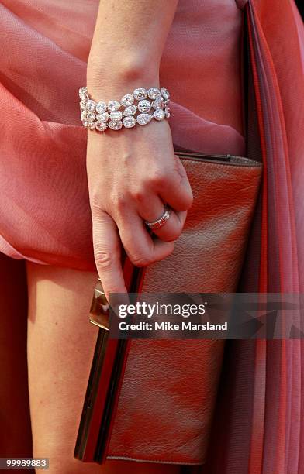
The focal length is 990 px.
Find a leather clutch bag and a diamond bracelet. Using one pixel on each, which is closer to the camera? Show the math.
Leather clutch bag: at (172, 370), depth ≈ 84.3 cm
Diamond bracelet: at (129, 111), depth ≈ 74.2 cm
Depths: 74.2 < 84.3
Answer: diamond bracelet
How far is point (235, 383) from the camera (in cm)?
89.8
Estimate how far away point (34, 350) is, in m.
0.86
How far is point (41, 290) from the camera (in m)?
0.86
